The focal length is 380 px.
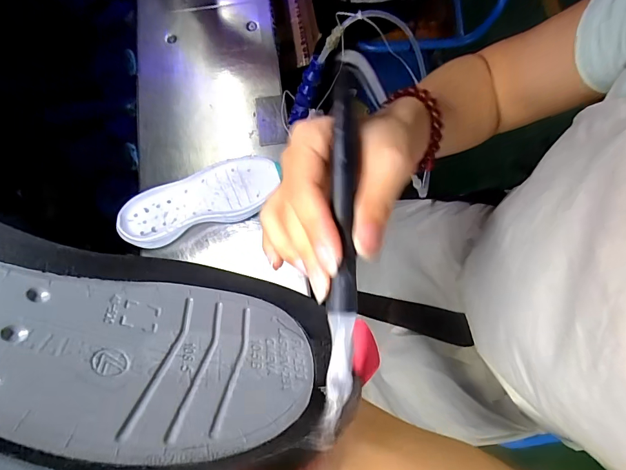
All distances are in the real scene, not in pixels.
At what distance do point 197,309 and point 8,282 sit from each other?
0.265 ft

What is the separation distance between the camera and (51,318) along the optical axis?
157mm

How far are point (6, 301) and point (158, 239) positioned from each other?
385 mm

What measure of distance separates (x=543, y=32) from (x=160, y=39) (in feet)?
1.945

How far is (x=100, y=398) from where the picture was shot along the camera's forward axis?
0.143 metres

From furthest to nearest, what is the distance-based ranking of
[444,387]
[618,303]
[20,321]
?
[444,387], [618,303], [20,321]

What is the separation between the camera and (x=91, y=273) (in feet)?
0.594

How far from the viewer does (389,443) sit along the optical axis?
226 millimetres

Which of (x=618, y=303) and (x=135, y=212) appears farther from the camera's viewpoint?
(x=135, y=212)

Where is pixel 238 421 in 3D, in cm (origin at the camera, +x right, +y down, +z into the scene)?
(-3.2, 8.0, 16.2)

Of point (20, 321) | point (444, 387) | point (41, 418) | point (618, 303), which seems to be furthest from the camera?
point (444, 387)

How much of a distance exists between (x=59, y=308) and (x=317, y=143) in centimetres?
13.6

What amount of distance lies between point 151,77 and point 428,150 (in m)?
0.532

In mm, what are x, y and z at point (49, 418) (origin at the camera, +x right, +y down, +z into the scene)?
(-89, 62, 128)

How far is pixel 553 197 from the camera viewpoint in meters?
0.234

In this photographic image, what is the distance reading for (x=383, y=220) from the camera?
0.593 feet

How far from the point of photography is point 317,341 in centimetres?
21.6

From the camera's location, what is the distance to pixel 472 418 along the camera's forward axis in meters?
0.441

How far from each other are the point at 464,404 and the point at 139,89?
66.8cm

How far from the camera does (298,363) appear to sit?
20.2 centimetres

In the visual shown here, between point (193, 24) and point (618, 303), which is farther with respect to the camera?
point (193, 24)

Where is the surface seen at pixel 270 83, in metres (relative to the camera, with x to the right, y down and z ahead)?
(-0.070, -0.245, 0.617)

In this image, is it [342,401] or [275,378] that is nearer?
[342,401]
